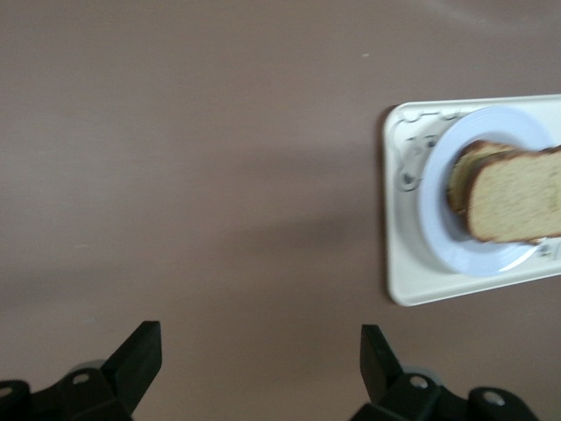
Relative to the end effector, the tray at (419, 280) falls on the right.
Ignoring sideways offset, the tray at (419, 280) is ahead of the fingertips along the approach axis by 0.302 meters.
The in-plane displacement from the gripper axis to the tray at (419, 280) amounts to 0.199 meters right and 0.056 meters down.
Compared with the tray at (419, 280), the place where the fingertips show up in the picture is lower.
